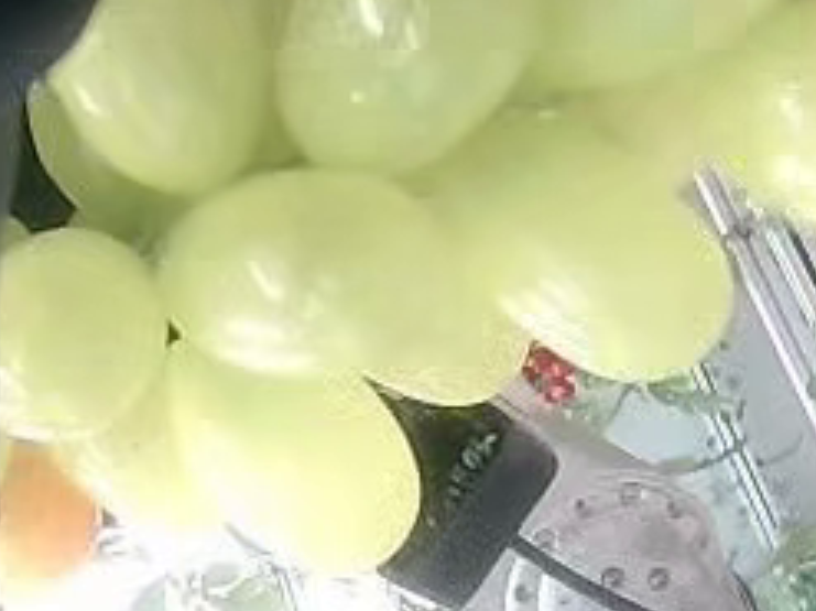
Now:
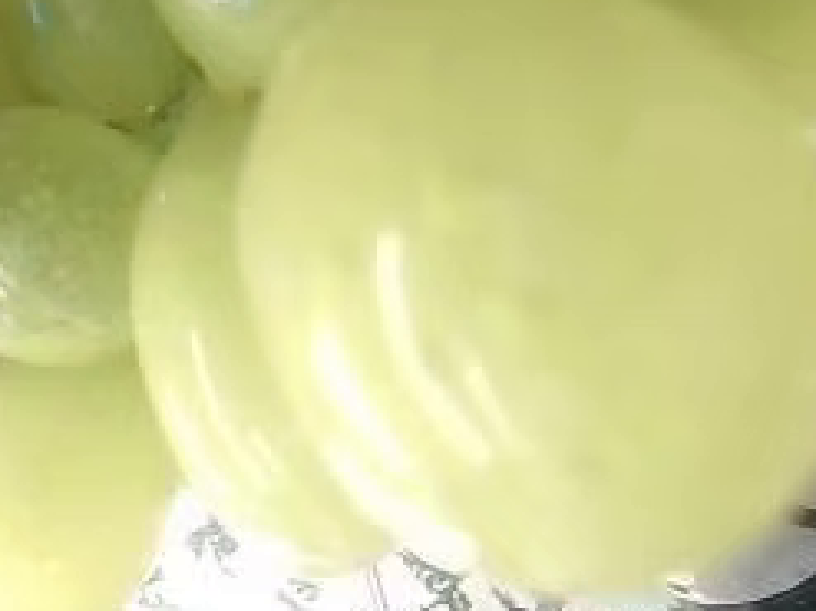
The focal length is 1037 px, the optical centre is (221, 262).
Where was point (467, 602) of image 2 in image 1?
out of view
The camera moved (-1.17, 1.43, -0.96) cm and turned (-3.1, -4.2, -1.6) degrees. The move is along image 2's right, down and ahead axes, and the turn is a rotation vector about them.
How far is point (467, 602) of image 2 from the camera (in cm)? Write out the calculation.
Match in image 1: out of view, so can't triangulate
Depth ≈ 109.6 cm
